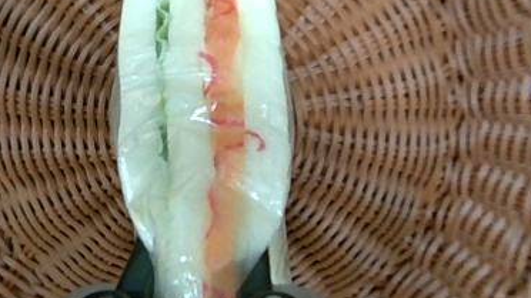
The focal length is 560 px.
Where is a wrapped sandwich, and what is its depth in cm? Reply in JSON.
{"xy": [203, 164], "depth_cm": 14.5}
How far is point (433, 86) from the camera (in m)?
0.23
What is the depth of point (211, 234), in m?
0.14
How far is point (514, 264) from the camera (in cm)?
21.0
